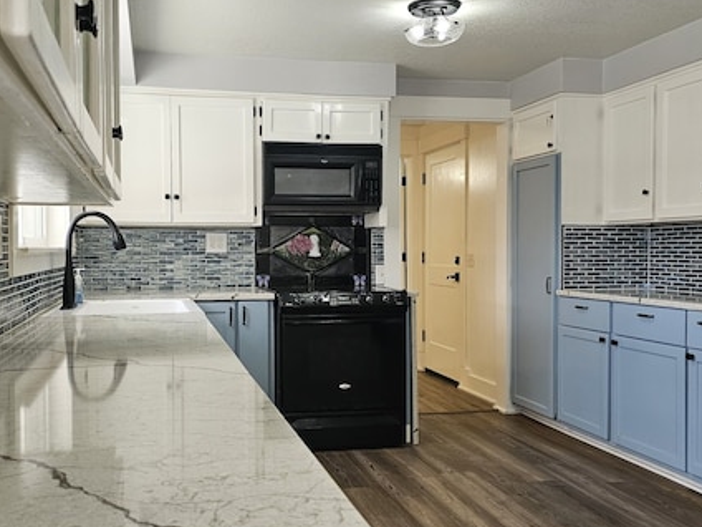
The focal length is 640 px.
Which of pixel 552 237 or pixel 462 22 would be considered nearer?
pixel 462 22

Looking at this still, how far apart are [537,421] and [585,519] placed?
156 centimetres

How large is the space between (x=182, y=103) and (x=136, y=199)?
0.61 m

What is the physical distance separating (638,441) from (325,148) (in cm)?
225

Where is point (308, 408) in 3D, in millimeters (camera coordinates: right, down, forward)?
(-232, 783, 3427)

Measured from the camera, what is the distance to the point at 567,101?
3.92 m

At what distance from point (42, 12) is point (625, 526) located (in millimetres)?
2771

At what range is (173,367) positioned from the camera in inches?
46.5

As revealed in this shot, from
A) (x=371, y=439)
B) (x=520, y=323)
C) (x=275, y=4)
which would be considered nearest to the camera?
(x=275, y=4)

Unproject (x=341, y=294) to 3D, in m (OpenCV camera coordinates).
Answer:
(-0.05, 0.17, 3.46)

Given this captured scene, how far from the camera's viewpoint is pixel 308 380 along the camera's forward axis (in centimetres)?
342

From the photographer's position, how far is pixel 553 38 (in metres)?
3.53

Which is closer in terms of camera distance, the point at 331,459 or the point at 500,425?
the point at 331,459

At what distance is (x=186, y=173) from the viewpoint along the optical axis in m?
3.58

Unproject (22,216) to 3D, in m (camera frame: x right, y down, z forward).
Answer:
(-1.16, -0.17, 2.15)

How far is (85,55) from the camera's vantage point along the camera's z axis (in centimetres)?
96

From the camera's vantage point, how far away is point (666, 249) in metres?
4.01

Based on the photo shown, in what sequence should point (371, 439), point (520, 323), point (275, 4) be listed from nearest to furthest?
point (275, 4) < point (371, 439) < point (520, 323)

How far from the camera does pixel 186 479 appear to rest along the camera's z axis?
586 mm

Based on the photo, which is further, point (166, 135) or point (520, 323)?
point (520, 323)

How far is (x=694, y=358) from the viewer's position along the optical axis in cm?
300

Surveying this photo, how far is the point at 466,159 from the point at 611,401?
2125mm

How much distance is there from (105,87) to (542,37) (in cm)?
282
